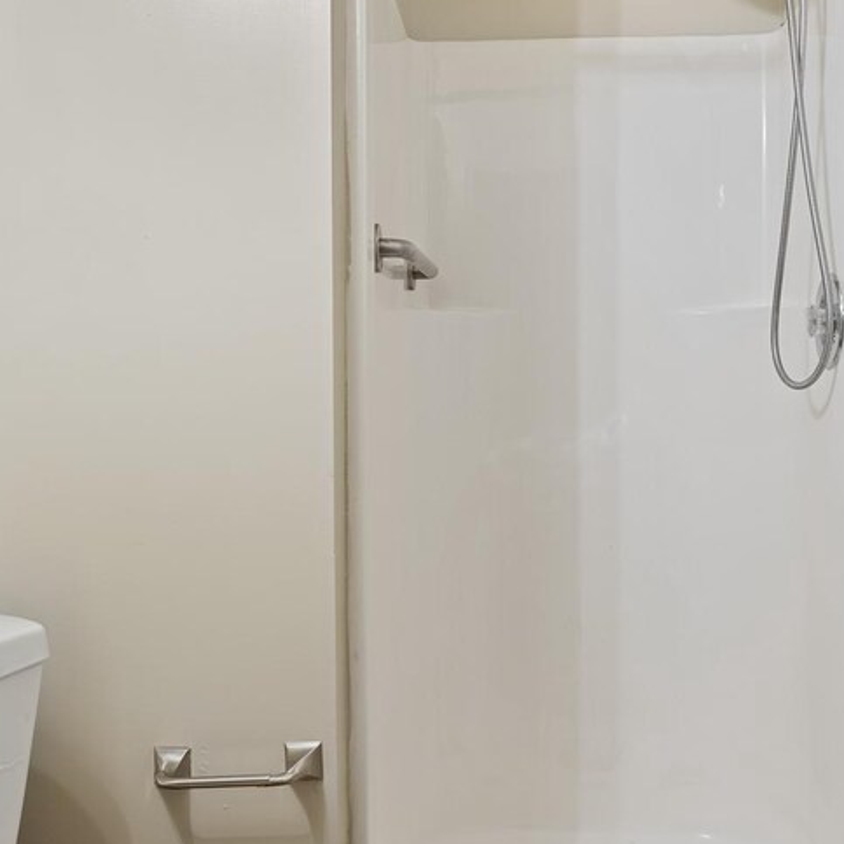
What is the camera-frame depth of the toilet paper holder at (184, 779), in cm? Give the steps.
Opposite edges: (153, 771), (324, 763)
Real size across the view ≈ 23.6 cm
Size in pixels = sqrt((324 - 153)^2 + (771 - 763)^2) = 171 px
Focal length ≈ 1240 px
Depth = focal length * real size / size in pixels = 1240 * 23.6 / 171 = 171.1 cm
